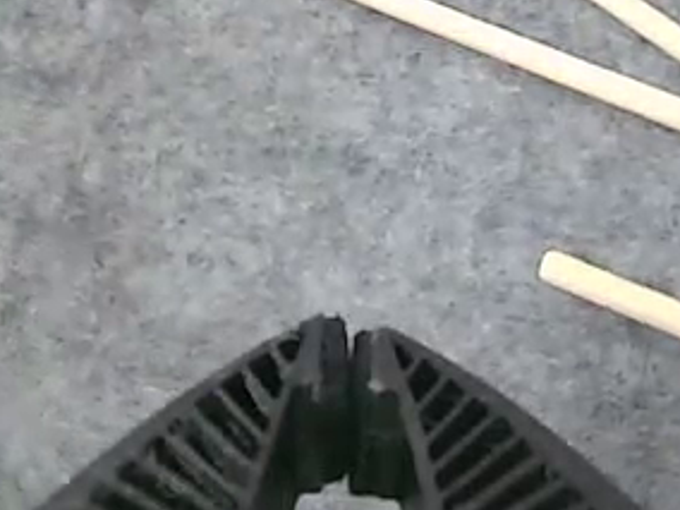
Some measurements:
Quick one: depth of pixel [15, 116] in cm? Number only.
22.5
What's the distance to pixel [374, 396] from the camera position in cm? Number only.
11.9
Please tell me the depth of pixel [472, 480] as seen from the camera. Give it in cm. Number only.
10.5
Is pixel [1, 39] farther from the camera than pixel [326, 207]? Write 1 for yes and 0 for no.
1
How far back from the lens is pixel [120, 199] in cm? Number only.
21.1
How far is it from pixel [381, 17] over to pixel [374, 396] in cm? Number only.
11.8
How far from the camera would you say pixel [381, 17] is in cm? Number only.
21.8
